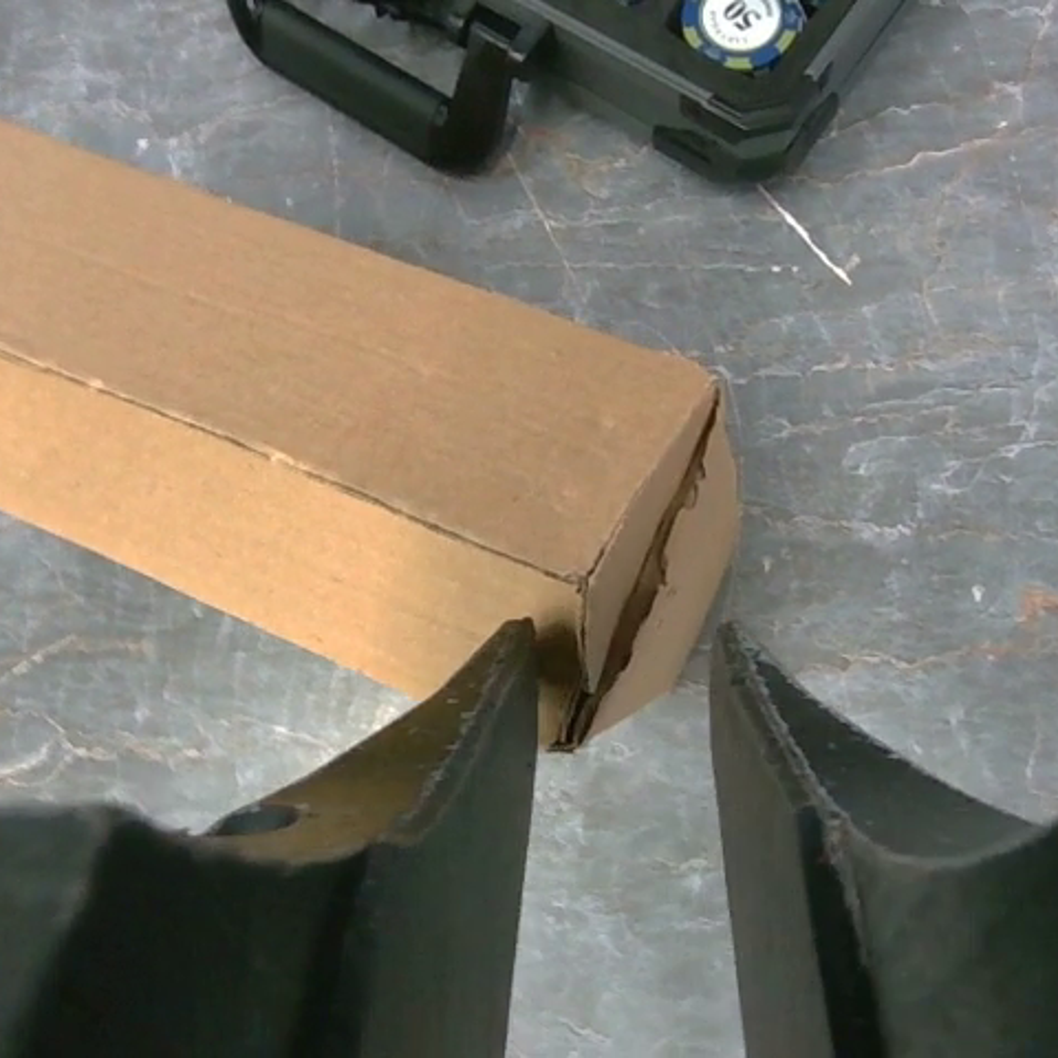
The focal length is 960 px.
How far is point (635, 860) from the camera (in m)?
0.32
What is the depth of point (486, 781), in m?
0.10
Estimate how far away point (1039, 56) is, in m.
0.36
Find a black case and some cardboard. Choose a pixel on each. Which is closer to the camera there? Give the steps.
Black case: at (737, 122), depth: about 30.8 cm
Cardboard: at (360, 450), depth: about 15.1 cm
Compare the depths: 15.1 < 30.8
Closer: cardboard
